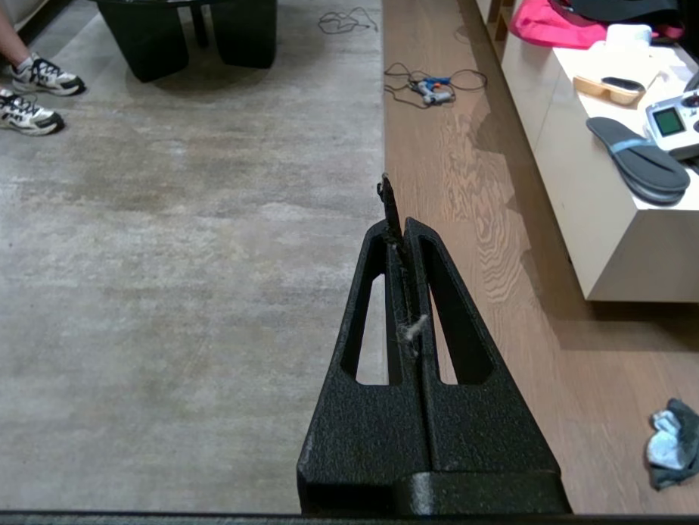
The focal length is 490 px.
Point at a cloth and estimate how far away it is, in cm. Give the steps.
Location: (678, 444)
Edges: (669, 401), (685, 480)
Apparent span = √((685 - 669)² + (480 - 401)²) = 81 px
Physical span ≈ 17.1 cm
Distance from the camera = focal length · physical span / apparent span = 490 · 17.1 / 81 = 103.4 cm
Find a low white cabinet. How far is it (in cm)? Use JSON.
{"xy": [675, 245], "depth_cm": 101.8}
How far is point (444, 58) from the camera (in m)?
2.179
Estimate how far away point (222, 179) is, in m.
1.596
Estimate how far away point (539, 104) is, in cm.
148.3
